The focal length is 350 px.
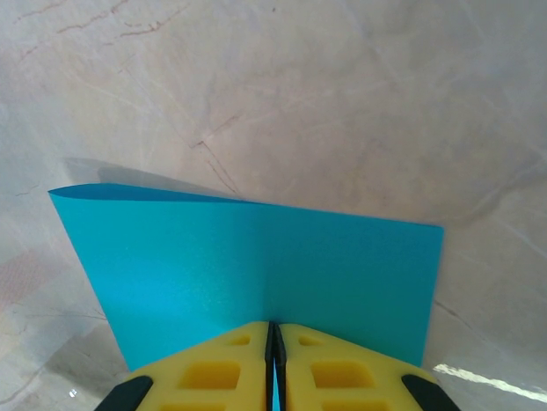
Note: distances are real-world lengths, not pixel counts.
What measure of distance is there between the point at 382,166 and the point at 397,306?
30 mm

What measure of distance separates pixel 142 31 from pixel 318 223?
0.171ft

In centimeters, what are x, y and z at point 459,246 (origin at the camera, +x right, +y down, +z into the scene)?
(3.3, 0.7, 6.1)

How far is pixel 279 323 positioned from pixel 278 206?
3.3cm

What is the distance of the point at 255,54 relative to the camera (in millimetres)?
61

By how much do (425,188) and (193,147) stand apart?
0.05m

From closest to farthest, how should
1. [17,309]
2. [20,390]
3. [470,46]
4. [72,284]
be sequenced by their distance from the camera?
1. [470,46]
2. [72,284]
3. [17,309]
4. [20,390]

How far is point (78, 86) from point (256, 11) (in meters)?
0.05

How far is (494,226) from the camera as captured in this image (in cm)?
5.7

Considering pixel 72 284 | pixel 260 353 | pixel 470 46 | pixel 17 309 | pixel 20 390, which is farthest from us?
pixel 20 390

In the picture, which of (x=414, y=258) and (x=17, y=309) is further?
(x=17, y=309)

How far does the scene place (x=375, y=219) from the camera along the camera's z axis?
0.213ft

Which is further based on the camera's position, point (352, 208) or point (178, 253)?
point (178, 253)

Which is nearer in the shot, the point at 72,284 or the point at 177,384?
the point at 177,384

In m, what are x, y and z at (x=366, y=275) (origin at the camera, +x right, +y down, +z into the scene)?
(0.019, 0.014, 0.071)

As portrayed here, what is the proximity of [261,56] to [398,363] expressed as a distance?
2.45 inches

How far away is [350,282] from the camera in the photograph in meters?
0.07

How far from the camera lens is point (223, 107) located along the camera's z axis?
0.224 feet

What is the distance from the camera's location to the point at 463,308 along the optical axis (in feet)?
0.22

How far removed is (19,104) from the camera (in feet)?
0.31

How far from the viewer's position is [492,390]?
0.234 ft

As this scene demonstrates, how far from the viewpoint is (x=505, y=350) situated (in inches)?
2.60

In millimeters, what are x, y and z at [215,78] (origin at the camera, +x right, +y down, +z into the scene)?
(-11, -24, 66)
